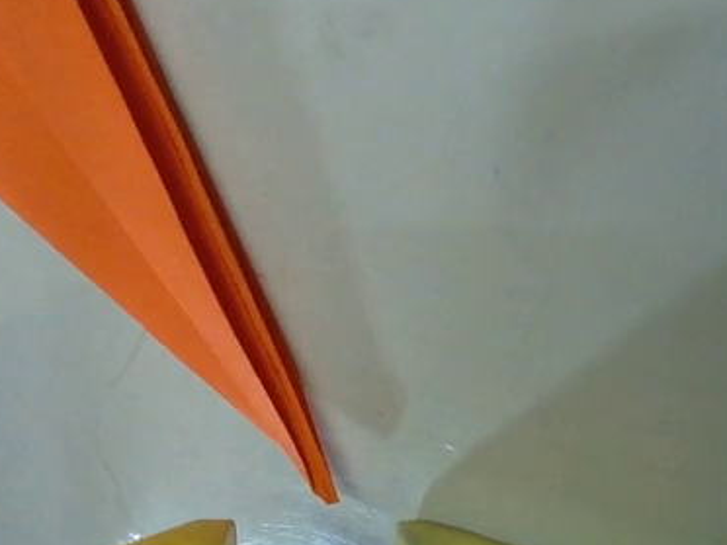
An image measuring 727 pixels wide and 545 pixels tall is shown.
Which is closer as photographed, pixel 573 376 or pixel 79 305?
pixel 573 376

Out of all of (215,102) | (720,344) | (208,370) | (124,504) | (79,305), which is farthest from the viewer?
(124,504)

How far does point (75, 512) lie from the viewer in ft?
0.551

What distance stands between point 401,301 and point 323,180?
1.5 centimetres

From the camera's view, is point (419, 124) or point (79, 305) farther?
point (79, 305)

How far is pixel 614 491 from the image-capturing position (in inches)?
2.77

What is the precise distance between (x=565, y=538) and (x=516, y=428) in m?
0.012

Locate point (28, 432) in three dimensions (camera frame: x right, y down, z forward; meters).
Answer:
(-0.075, 0.036, 0.166)

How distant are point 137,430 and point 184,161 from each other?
2.36 inches

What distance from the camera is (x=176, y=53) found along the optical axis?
3.32 inches

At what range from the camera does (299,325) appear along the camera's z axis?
3.52 inches

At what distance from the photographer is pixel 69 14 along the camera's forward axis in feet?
0.294

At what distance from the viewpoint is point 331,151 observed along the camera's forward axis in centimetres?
7.5

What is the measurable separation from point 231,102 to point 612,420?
0.049 metres

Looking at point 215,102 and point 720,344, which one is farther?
point 215,102

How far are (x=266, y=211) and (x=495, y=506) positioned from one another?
1.57 inches

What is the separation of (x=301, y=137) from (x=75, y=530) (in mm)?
135

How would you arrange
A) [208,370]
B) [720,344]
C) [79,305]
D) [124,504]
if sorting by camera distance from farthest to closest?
1. [124,504]
2. [79,305]
3. [208,370]
4. [720,344]

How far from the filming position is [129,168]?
0.095m

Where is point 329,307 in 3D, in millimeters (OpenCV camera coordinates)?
(-4, 4, 85)

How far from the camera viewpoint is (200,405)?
0.367 feet

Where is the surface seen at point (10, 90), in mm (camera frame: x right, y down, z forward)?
(-51, -26, 108)

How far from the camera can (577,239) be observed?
0.206 ft
